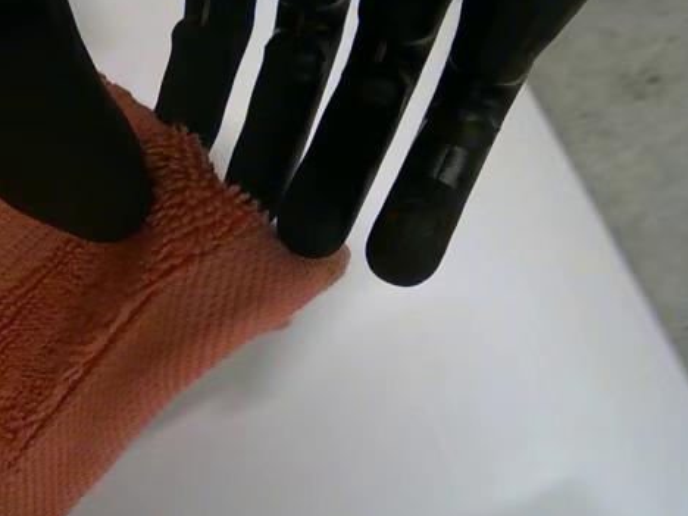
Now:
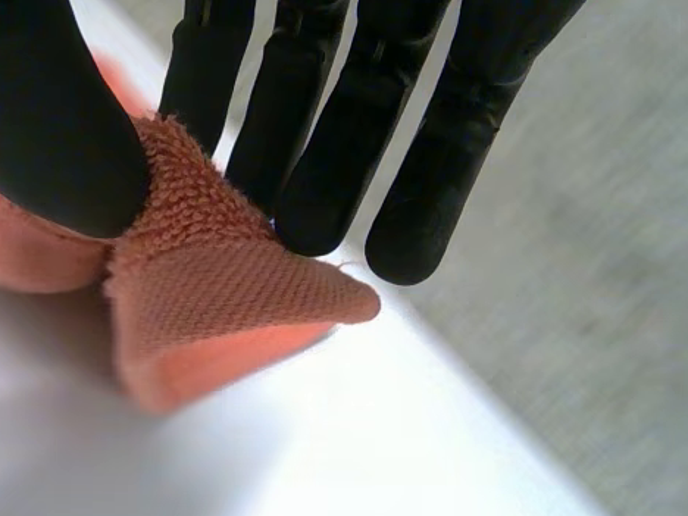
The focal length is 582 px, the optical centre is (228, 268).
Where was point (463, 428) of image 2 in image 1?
[632, 369]
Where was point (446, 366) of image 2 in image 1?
[633, 299]
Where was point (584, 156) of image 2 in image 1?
out of view
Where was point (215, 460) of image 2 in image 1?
[354, 309]
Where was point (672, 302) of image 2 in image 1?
out of view
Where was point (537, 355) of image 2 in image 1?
out of view
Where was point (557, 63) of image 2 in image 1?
out of view
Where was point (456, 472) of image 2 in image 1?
[608, 409]
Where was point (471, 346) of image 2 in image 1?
[674, 286]
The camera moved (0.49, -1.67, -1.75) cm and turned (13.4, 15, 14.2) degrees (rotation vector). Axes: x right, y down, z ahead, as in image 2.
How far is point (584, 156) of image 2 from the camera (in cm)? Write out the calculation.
In image 1: out of view, so can't triangulate
Estimated depth ≈ 47.8 cm
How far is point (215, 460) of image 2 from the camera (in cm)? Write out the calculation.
In image 1: (354, 309)
Lens distortion: small
Without the rotation = (354, 309) rotated by (-13.4, -15, -14.2) degrees = (226, 433)
Parallax in y = 433 - 460 = -27 px
Pixels from centre = 433 - 268 = 165 px
Depth = (focal length · move down - pixels from centre · move ahead) / parallax = (582 · (-1.67) - 165 · (-1.75)) / (-27) = (-971.94 - (-288.75)) / (-27) = -683.19 / (-27) = 25.3 cm
